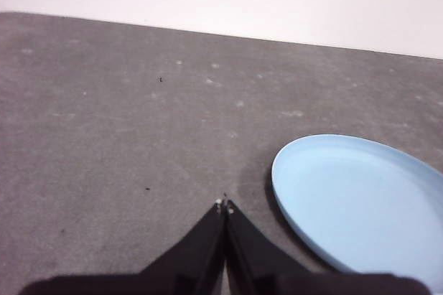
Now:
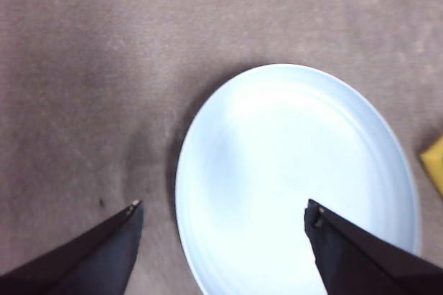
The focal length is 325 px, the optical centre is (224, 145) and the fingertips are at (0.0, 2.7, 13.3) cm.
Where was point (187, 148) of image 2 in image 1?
[275, 173]
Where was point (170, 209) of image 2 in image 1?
[269, 203]
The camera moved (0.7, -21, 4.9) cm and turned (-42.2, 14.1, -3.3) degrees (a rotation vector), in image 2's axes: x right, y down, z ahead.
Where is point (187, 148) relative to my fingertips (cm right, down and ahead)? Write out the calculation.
Match in image 1: (275, 173)
Lens distortion: small
Without the rotation = (275, 173) rotated by (42.2, -14.1, 3.3) degrees = (199, -101)
Disparity in y = -101 − 148 = -249 px
Pixels from centre = -101 − 145 = -246 px
Depth = (focal length × move down − pixels from centre × move ahead) ÷ disparity = (325 × (-21) − (-246) × 4.9) ÷ (-249) = (-6825 − (-1205.4)) ÷ (-249) = -5619.6 ÷ (-249) = 22.6 cm
Right of the camera = (x − centre x) × depth ÷ focal length = (187 − 224) × 22.6 ÷ 325 = -2.6 cm
Down from the camera = (y − centre y) × depth ÷ focal length = (148 − 145) × 22.6 ÷ 325 = 0.2 cm
Offset = (right, down, depth) − fingertips = (-2.6, 0.2, 22.6) − (0.0, 2.7, 13.3) = (-2.6, -2.5, 9.3) cm
Would closing now pinch that exact spot? no
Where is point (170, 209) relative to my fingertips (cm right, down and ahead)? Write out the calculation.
Match in image 1: (269, 203)
Lens distortion: small
Without the rotation = (269, 203) rotated by (42.2, -14.1, 3.3) degrees = (189, -59)
Disparity in y = -59 − 209 = -268 px
Pixels from centre = -59 − 145 = -204 px
Depth = (focal length × move down − pixels from centre × move ahead) ÷ disparity = (325 × (-21) − (-204) × 4.9) ÷ (-268) = (-6825 − (-999.6)) ÷ (-268) = -5825.4 ÷ (-268) = 21.7 cm
Right of the camera = (x − centre x) × depth ÷ focal length = (170 − 224) × 21.7 ÷ 325 = -3.6 cm
Down from the camera = (y − centre y) × depth ÷ focal length = (209 − 145) × 21.7 ÷ 325 = 4.3 cm
Offset = (right, down, depth) − fingertips = (-3.6, 4.3, 21.7) − (0.0, 2.7, 13.3) = (-3.6, 1.6, 8.4) cm
Would closing now pinch that exact spot? no
